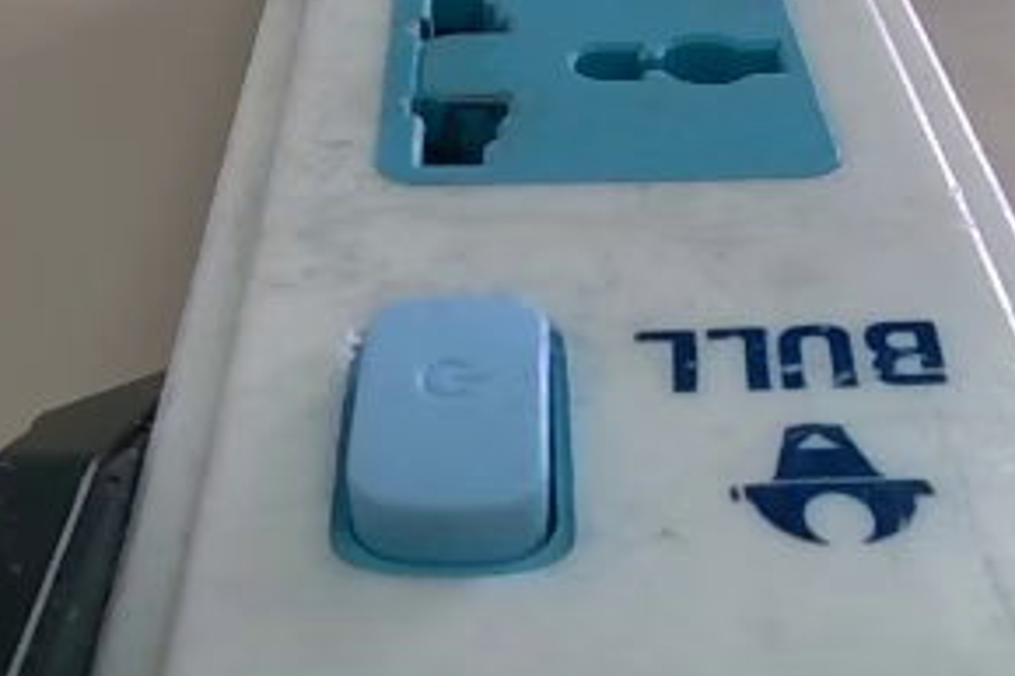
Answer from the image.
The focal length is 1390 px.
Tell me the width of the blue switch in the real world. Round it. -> about 0.01 m
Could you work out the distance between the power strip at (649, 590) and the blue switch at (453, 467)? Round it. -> about 0.01 m
